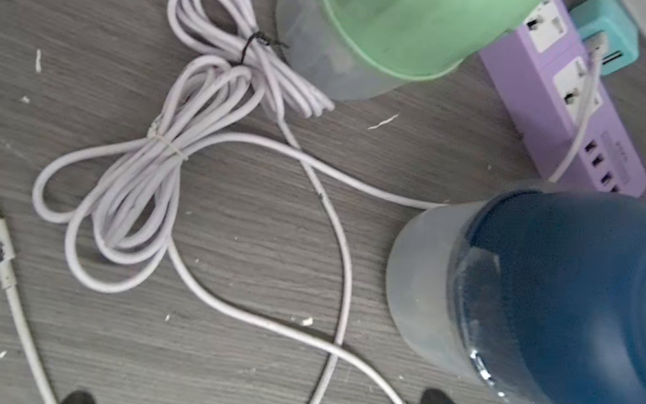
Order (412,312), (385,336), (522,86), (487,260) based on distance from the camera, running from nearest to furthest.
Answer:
(487,260)
(412,312)
(385,336)
(522,86)

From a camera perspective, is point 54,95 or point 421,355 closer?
point 54,95

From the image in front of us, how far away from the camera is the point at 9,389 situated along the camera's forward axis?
16.1 cm

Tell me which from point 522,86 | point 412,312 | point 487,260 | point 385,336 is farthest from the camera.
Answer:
point 522,86

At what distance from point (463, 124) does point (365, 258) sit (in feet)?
0.36

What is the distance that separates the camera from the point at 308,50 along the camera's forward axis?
20.8 cm

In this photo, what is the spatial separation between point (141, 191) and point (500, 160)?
0.23m

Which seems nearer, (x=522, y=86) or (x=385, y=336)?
(x=385, y=336)

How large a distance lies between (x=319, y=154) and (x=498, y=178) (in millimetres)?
131

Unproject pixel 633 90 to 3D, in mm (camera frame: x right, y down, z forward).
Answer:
(239, -85, 388)

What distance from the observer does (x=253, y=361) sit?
0.704 feet

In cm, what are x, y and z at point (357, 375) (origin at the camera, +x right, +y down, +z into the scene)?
(1.6, 8.6, 24.4)

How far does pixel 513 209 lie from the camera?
202 millimetres

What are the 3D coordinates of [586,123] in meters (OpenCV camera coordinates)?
(0.155, -0.046, 0.293)

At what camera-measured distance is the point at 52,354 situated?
0.557 feet

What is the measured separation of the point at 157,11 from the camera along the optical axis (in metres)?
0.20

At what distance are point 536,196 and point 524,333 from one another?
0.183 feet

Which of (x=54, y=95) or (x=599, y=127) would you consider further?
(x=599, y=127)

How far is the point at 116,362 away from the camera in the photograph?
18.3cm

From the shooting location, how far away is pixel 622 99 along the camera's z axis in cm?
37.9

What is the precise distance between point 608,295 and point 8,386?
224 mm

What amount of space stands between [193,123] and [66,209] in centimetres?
6.7

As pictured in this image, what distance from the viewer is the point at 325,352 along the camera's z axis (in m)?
0.23
